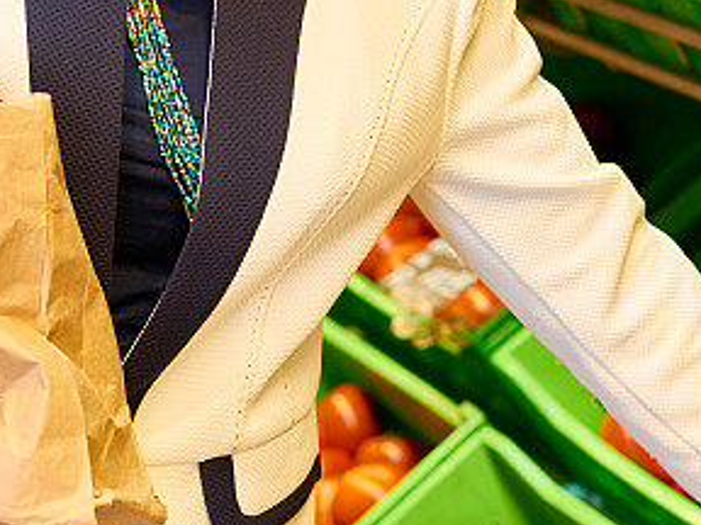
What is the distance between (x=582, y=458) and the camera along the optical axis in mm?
2585

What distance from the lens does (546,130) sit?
66.9 inches

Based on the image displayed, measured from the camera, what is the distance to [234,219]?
5.04 ft

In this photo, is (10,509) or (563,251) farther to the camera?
(563,251)

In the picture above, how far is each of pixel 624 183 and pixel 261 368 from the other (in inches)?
14.4

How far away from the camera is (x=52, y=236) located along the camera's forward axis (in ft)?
4.45

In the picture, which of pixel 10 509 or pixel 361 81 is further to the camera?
pixel 361 81

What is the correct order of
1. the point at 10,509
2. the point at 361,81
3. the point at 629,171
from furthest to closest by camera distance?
the point at 629,171, the point at 361,81, the point at 10,509

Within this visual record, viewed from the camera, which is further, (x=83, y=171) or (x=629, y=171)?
(x=629, y=171)

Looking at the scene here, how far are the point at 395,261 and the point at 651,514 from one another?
83 centimetres

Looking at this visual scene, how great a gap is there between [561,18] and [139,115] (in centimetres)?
137

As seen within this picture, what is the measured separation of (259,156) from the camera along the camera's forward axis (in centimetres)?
154

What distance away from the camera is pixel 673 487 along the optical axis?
257cm

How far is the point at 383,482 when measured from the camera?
2906 mm

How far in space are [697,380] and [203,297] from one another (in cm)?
46

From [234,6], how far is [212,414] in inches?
12.5

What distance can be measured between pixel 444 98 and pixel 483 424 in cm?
108

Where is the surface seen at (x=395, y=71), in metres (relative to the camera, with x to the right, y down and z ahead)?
(0.03, -0.15, 1.59)

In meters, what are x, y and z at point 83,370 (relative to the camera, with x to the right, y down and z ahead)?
(-0.18, 0.07, 1.38)

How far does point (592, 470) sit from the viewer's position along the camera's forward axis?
8.43ft

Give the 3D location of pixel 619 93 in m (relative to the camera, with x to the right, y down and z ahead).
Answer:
(0.44, -0.28, 3.35)

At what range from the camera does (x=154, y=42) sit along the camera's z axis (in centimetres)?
153

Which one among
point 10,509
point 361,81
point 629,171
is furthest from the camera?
point 629,171
